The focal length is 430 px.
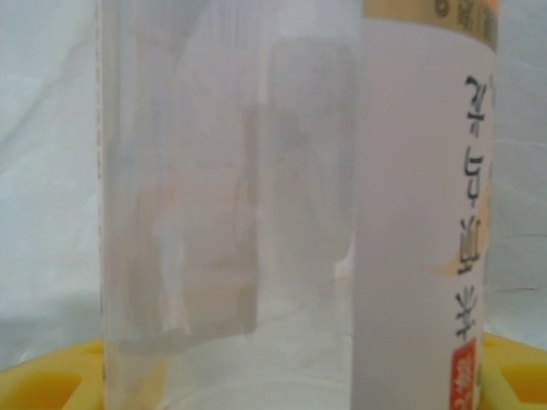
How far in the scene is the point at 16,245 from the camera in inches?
9.05

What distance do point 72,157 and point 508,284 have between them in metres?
0.201

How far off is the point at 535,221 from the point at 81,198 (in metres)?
0.196

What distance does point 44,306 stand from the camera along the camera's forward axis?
21.9 centimetres

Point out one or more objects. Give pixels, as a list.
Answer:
- clear bottle [296, 197]

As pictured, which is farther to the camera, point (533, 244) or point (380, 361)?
point (533, 244)

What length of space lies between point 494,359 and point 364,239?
0.051m

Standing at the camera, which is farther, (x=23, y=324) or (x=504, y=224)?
(x=23, y=324)

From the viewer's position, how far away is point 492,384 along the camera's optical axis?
0.065 m

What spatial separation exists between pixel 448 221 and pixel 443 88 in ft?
0.038

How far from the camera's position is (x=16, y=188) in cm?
23.3

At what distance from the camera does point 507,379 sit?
68mm

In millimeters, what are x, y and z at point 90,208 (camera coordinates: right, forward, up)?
(-90, 210, -1)

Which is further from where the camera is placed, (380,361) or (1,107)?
(1,107)

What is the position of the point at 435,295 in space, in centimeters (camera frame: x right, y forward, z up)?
(1.5, 3.8, -0.8)

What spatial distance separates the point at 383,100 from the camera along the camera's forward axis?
3.6 cm

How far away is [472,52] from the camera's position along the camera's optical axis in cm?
3.7

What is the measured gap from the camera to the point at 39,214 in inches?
8.83
